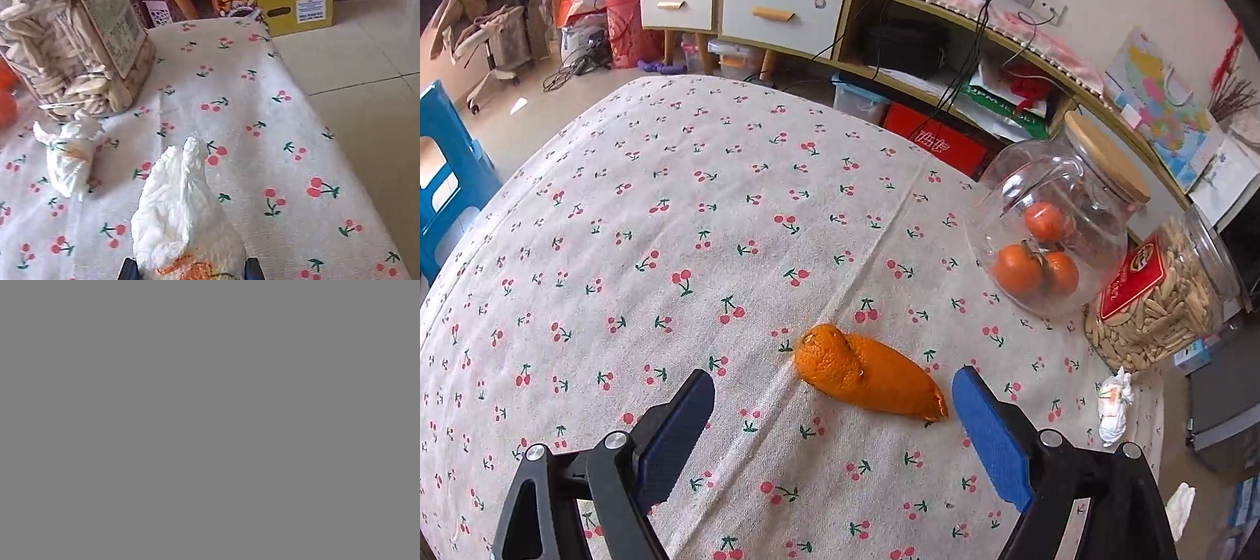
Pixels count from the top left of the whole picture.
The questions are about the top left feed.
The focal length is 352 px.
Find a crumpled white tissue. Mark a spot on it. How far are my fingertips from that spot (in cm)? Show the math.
Where the fingertips would meet: at (196, 279), depth ≈ 12.9 cm
Crumpled white tissue: at (188, 222), depth ≈ 11.3 cm
Ahead = object depth - fingertip depth = 11.3 - 12.9 = -1.6 cm
Right of the fingertips ≈ -0.3 cm
Down from the fingertips ≈ -2.4 cm
Straight-line distance = √(ahead² + right² + down²) = √((-1.6)² + (-0.3)² + (-2.4)²) = 2.9 cm
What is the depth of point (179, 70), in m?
0.26
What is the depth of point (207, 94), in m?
0.24
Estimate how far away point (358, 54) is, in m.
0.67
